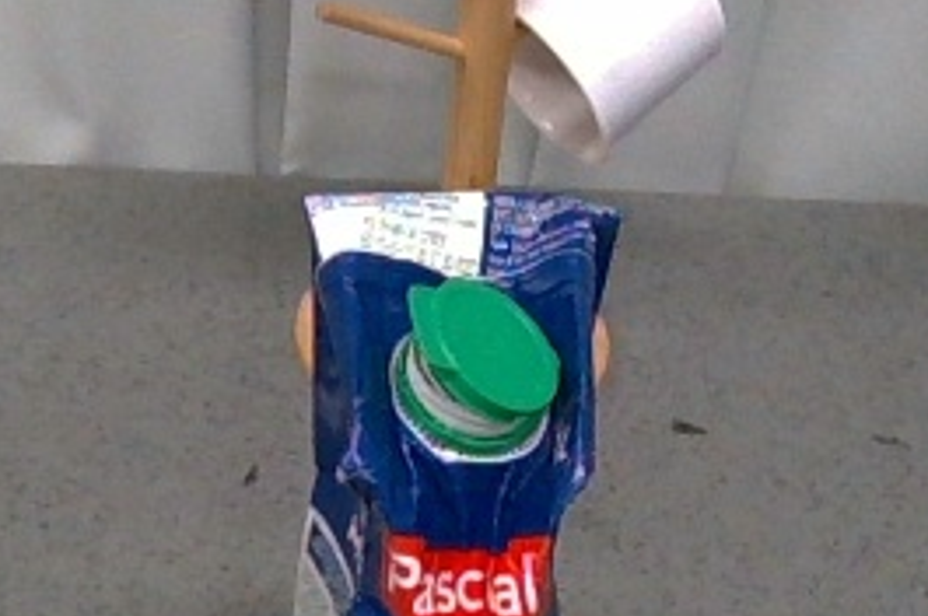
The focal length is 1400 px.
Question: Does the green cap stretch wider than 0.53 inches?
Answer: Yes.

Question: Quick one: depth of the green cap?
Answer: About 10.1 inches.

